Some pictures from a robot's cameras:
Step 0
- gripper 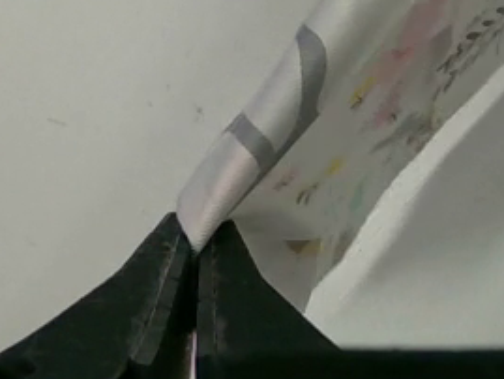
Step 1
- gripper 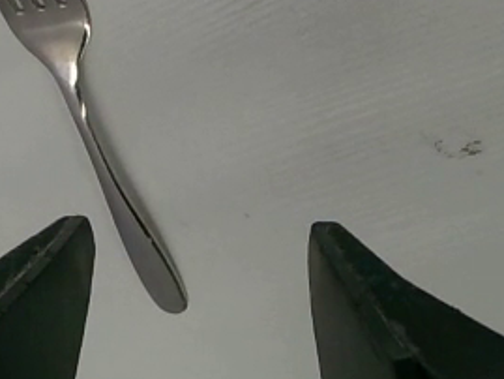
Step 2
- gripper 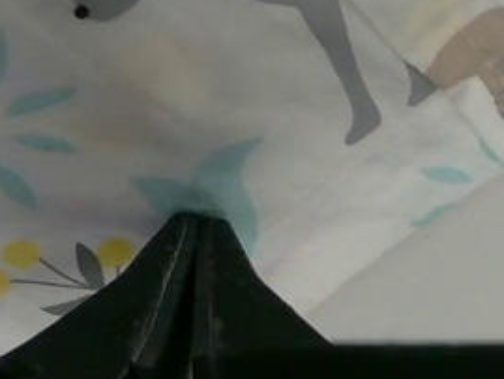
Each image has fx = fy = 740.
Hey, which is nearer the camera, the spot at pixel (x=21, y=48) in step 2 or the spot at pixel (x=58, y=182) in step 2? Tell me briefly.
Looks like the spot at pixel (x=21, y=48) in step 2.
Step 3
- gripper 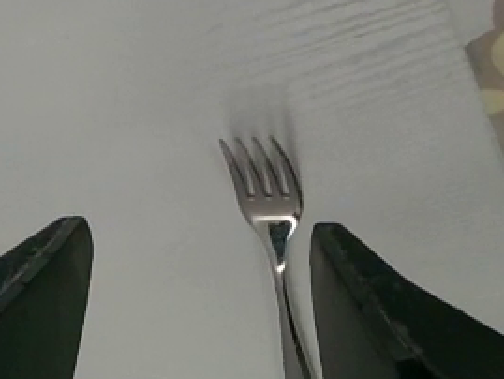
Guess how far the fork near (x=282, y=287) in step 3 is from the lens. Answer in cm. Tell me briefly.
Somewhere near 32.2 centimeters.
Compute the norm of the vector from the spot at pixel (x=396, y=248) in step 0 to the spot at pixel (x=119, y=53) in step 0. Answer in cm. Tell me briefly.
That's roughly 28.6 centimeters.
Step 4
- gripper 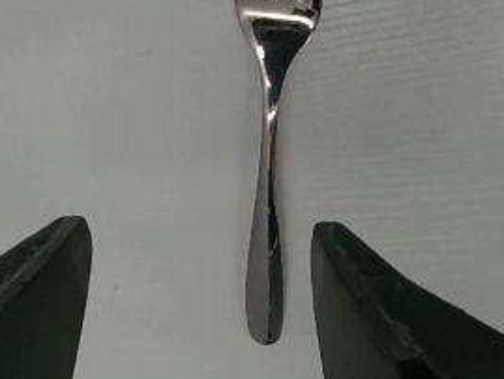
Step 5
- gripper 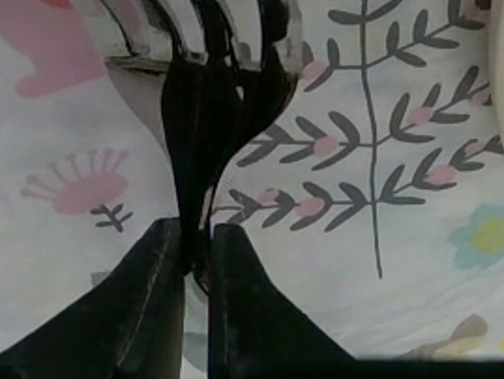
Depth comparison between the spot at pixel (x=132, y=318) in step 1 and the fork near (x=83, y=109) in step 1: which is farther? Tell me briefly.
It's the spot at pixel (x=132, y=318) in step 1.
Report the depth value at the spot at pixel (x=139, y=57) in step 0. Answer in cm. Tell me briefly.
That's 62.2 centimeters.
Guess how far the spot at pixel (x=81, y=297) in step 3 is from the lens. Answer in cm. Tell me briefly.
Maybe 14.8 centimeters.
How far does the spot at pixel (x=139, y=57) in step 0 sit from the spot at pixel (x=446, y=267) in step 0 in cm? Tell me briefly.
My estimate is 30.3 centimeters.
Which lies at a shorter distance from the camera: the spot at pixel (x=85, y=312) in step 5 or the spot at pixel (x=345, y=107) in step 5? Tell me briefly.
The spot at pixel (x=85, y=312) in step 5 is closest.
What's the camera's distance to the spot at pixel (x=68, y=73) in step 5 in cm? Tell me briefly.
14.6 centimeters or so.
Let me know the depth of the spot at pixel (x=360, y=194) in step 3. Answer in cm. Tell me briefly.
The camera is 29.1 centimeters from the spot at pixel (x=360, y=194) in step 3.
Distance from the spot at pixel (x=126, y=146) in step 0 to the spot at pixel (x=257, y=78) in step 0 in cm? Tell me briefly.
They're about 12.9 centimeters apart.
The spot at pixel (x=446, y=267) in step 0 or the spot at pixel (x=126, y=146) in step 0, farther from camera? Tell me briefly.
The spot at pixel (x=126, y=146) in step 0, I'd say.
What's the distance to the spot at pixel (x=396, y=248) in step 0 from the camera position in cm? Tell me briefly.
I'd estimate 54.9 centimeters.
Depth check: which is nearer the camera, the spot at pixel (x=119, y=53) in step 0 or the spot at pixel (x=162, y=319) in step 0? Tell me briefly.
The nearer one is the spot at pixel (x=162, y=319) in step 0.
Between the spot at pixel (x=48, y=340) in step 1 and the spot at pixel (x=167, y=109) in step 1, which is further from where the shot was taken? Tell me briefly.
Probably the spot at pixel (x=167, y=109) in step 1.
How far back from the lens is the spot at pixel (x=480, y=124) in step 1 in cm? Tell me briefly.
Depth: 24.4 centimeters.
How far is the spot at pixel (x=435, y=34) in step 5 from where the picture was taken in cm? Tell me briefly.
The depth is 16.2 centimeters.
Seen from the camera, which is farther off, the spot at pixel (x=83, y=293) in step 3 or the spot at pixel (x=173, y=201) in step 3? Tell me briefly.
The spot at pixel (x=173, y=201) in step 3 is more distant.
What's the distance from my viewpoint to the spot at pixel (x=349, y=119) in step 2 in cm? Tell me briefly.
Roughly 13.5 centimeters.
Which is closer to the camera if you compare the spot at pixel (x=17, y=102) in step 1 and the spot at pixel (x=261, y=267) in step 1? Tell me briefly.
That would be the spot at pixel (x=17, y=102) in step 1.
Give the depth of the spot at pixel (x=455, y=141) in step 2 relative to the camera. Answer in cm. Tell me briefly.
The depth is 14.9 centimeters.
